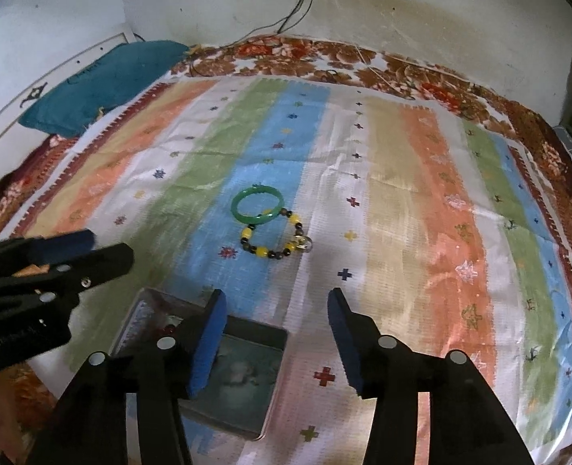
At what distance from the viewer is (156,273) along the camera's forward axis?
26.9 cm

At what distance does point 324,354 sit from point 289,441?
9.3 cm

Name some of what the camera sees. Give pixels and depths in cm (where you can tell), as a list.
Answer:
- yellow-and-black bead bracelet (276, 239)
- teal pillow (101, 82): 52.3 cm
- metal tray (258, 324): 18.1 cm
- green bangle (258, 209)

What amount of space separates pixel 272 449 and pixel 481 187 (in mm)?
553

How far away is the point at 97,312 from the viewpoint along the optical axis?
0.748ft

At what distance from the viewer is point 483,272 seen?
0.273 metres

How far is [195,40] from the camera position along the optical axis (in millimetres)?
802

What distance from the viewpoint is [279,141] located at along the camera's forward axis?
435 mm

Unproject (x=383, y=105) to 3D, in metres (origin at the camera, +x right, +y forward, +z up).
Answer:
(0.253, 0.547, 0.330)

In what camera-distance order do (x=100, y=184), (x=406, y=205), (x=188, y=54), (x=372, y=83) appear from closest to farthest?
(x=406, y=205) < (x=100, y=184) < (x=372, y=83) < (x=188, y=54)

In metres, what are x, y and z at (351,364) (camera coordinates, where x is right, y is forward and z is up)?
(0.024, 0.077, -0.047)

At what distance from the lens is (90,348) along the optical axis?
19.7 centimetres

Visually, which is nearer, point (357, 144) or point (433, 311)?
point (433, 311)

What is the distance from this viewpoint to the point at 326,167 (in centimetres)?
38.2

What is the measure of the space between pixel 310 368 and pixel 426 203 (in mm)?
294

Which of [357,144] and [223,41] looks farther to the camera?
[223,41]

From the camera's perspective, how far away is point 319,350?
221 millimetres

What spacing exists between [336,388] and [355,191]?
0.262m
